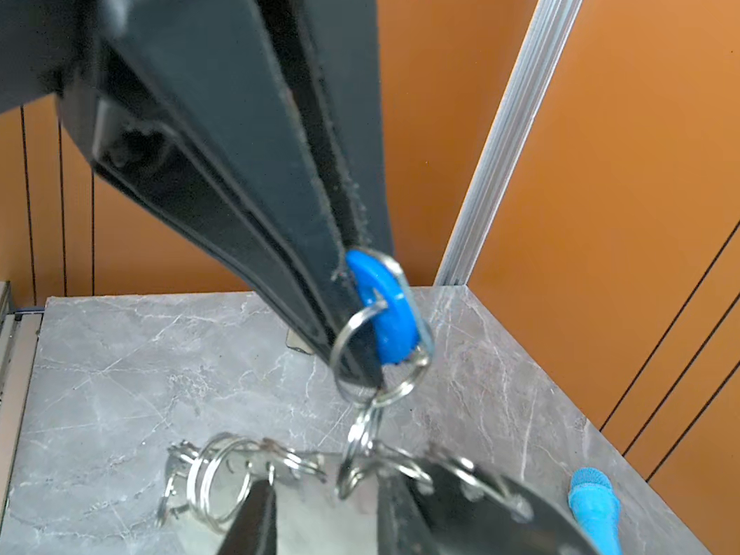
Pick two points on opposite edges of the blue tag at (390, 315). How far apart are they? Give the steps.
Physical size ≈ 2.0 cm
Endpoints: (370, 255), (405, 359)
Apparent size = √((405 - 370)² + (359 - 255)²) = 110 px
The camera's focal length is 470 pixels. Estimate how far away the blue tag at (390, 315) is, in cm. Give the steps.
Distance = focal length × physical size / apparent size = 470 × 2.0 / 110 = 8.5 cm
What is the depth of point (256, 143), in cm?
7.3
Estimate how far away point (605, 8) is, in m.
0.662
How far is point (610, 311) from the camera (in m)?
0.647
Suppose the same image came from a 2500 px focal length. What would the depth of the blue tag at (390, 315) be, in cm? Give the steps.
Distance = focal length × physical size / apparent size = 2500 × 2.0 / 110 = 45.5 cm
